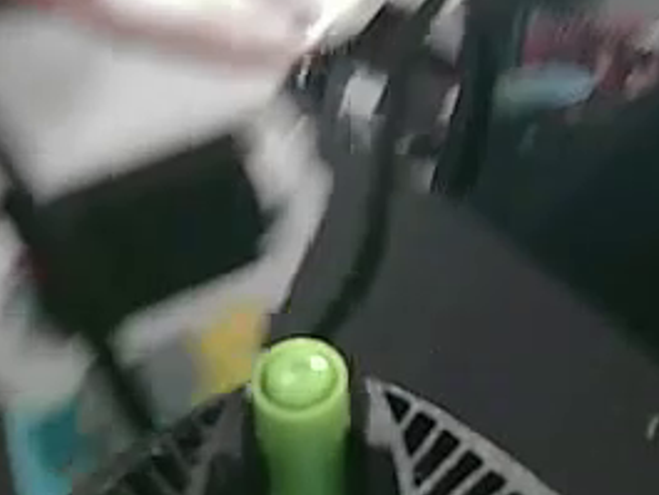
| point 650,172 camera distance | 73.0 centimetres |
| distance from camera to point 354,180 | 63.3 centimetres |
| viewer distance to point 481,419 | 47.0 centimetres |
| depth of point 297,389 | 12.4 centimetres |
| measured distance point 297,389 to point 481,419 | 35.7 centimetres |
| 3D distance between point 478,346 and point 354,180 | 15.6 centimetres |
